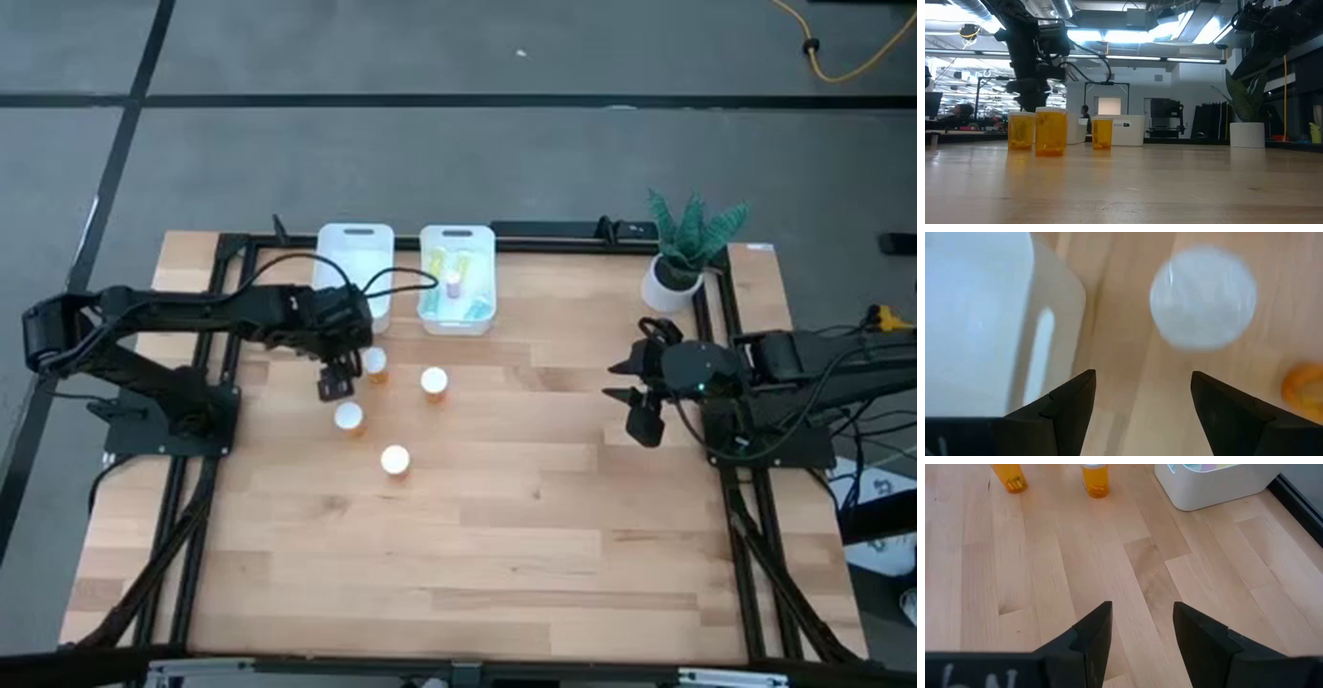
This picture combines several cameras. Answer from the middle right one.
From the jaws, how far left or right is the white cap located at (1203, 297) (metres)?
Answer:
Around 0.023 metres to the right.
